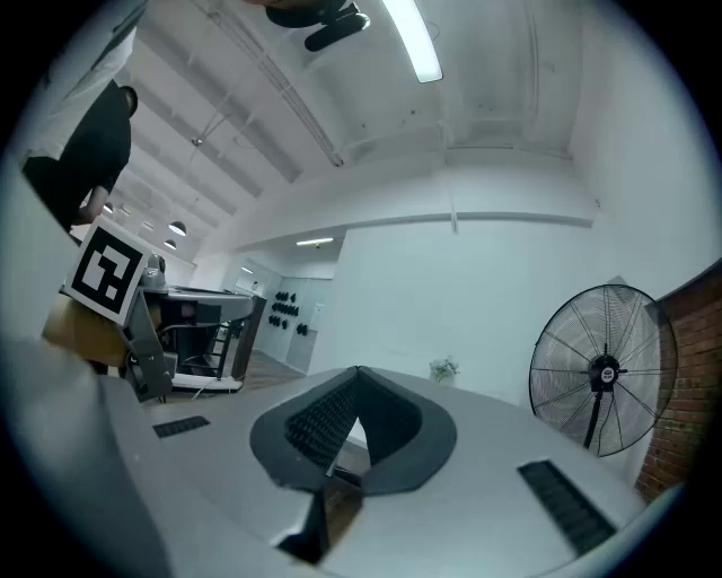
From the viewpoint of this shot, is pixel (305, 210) under 4 metres away?
a) Yes
b) No
a
What's the camera's distance to pixel (222, 186)?
a) 2.2 metres
b) 3.5 metres
b
In terms of depth, which comes first from the camera: pixel (436, 282) or pixel (249, 343)?
a) pixel (249, 343)
b) pixel (436, 282)
b
Kindly provide the distance between pixel (249, 343) and pixel (305, 210).
a) 1.1 metres
b) 2.1 metres
b
I'd like to know the distance between pixel (360, 308) and pixel (222, 186).
a) 5.1 metres
b) 1.5 metres
c) 2.7 metres
d) 9.4 metres
a
Say the depth of pixel (360, 308).
a) 0.9 metres
b) 1.4 metres
b
distance camera pixel (355, 160)
a) 1.3 metres
b) 2.3 metres
b
Would pixel (306, 285) be more than 8 metres from the camera in this shot?
a) Yes
b) No
b
